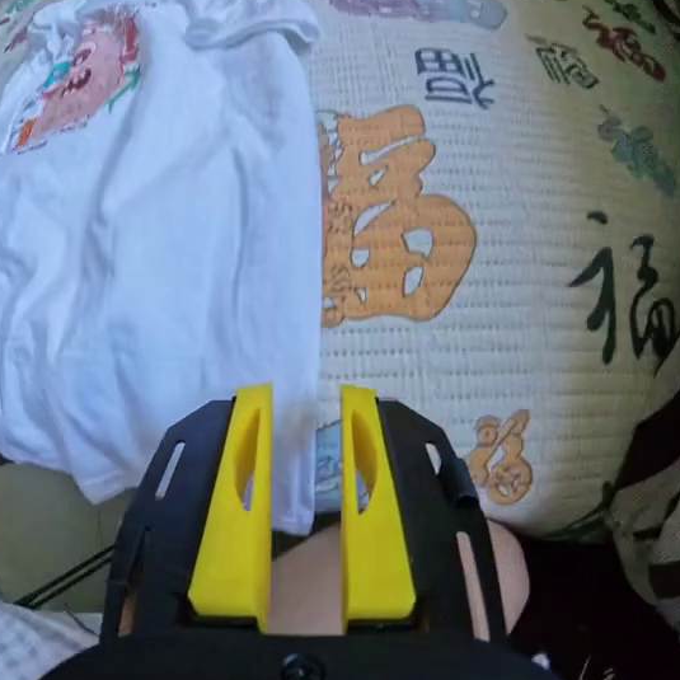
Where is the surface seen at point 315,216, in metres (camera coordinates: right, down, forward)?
(-0.015, -0.081, 0.230)

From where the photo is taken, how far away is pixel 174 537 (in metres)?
0.061

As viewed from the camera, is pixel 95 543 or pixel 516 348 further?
pixel 95 543

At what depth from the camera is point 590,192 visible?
0.232m

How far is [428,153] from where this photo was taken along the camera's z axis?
0.800 ft

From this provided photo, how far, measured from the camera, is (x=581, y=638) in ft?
0.609

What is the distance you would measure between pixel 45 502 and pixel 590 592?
1267mm

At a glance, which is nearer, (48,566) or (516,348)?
(516,348)

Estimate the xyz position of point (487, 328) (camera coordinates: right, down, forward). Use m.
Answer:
(0.093, -0.009, 0.217)

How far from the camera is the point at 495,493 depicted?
20.2 centimetres

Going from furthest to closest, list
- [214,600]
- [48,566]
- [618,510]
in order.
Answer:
[48,566] → [618,510] → [214,600]

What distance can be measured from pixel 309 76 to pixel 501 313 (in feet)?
0.804

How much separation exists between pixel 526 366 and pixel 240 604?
0.214 metres

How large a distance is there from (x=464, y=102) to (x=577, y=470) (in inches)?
11.33

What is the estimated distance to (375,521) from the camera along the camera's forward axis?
0.228ft

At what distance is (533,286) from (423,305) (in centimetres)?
7.7

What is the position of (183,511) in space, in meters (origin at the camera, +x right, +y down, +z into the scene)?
(-0.034, 0.037, 0.067)

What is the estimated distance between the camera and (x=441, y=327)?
220 mm

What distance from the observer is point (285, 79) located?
25.5 cm

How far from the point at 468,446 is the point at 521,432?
0.122 feet

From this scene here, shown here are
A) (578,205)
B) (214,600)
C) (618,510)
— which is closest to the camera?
(214,600)

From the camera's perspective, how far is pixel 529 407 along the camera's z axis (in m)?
0.208

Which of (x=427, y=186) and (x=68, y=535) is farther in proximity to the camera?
(x=68, y=535)
